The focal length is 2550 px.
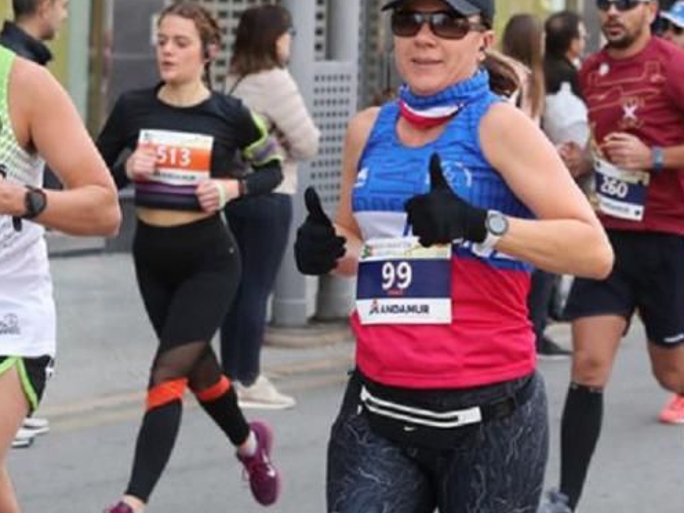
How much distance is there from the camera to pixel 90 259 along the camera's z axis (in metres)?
16.6

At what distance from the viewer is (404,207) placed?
5.00 m

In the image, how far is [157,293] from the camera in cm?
859

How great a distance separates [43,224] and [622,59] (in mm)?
3464

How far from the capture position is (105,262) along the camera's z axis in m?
16.5

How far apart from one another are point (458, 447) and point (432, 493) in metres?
0.14

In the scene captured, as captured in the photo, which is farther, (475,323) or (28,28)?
(28,28)

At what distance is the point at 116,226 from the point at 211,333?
281cm

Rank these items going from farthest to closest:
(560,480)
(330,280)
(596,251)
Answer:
(330,280)
(560,480)
(596,251)

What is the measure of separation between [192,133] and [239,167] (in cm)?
25

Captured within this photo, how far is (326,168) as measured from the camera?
13.6m

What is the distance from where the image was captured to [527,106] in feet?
33.4

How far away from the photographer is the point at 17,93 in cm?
547

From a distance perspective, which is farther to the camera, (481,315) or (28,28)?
(28,28)

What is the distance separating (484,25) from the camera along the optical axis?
507 centimetres

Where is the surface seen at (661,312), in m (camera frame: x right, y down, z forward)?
(1.09, 0.19, 8.63)

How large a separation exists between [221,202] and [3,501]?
3101 mm

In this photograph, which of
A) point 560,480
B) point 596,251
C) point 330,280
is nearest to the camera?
point 596,251

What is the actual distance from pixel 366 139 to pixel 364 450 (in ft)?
2.18

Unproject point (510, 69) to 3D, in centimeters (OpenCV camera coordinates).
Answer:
(50, -55, 750)

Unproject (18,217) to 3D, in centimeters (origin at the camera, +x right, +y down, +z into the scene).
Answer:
(-68, -8, 538)

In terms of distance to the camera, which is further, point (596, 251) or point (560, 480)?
point (560, 480)

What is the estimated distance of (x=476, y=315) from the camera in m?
5.07
